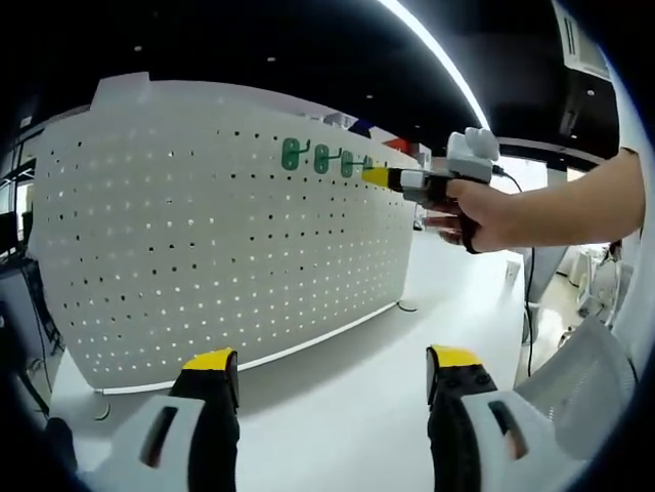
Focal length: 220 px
How far is the point at 281,105 from where the picture was taken? I need it in cm. A rough figure will do. Number only. 251
what is distance of the point at 315,185 to the camera
I need it in cm. A rough figure will do. Number only. 30
What is the depth value of the point at 151,242? I need it in cm. A rough figure will do. Number only. 18
Let me know the depth of the point at 174,142. I need it in cm. A rough figure will do. Number only. 17
What's the camera depth reading for the point at 221,252? I need it in cm. A rough figure will do. Number only. 24
